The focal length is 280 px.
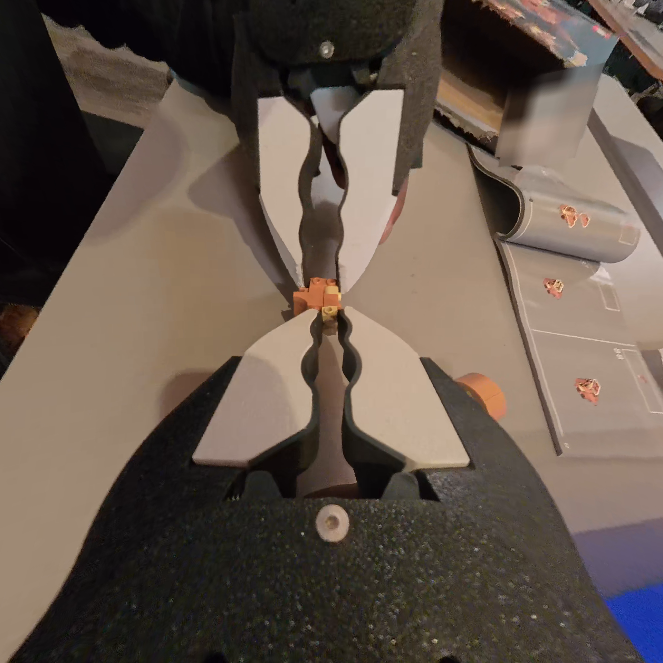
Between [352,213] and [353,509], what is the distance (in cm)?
12.4

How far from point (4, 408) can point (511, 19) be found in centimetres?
54.7

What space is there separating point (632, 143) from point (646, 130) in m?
0.105

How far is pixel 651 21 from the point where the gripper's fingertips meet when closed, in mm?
3623

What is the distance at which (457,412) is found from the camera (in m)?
0.076

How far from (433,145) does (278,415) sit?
35.9 centimetres

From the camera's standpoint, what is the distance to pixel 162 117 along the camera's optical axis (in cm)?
22.9

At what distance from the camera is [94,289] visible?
16.1cm

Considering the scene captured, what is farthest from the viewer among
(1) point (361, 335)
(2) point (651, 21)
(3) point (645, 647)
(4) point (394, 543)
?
(2) point (651, 21)

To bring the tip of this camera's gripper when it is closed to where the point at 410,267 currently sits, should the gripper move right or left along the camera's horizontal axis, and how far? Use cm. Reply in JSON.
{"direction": "right", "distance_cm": 6.6}

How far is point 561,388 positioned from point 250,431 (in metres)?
0.244

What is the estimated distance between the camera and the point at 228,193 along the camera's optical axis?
0.702 feet

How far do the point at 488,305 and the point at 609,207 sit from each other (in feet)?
0.583

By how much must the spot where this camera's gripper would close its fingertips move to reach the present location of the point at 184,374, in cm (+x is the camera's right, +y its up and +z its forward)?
(-8.1, -3.3, 1.0)

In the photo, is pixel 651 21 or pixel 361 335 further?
pixel 651 21

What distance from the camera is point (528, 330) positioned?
0.229 meters

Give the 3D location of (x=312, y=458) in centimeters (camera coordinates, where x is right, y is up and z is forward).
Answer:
(-0.5, -3.5, 7.8)

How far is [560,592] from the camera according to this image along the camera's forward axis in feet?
0.149

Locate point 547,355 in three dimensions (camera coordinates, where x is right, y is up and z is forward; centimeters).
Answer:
(17.4, -1.9, 22.4)

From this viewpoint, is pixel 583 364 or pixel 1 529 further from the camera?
pixel 583 364

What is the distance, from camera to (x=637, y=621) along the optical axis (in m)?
0.155

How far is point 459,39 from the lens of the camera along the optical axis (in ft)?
1.506

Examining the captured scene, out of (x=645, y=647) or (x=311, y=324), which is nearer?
(x=311, y=324)

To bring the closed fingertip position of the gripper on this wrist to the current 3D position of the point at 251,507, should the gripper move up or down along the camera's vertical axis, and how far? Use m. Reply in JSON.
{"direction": "down", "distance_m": 0.042}

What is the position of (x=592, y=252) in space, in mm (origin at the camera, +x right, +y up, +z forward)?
(252, 76, 268)

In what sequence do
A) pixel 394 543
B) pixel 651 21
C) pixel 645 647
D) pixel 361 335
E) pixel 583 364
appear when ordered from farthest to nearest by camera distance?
pixel 651 21 > pixel 583 364 > pixel 645 647 > pixel 361 335 > pixel 394 543

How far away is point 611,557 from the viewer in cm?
17.0
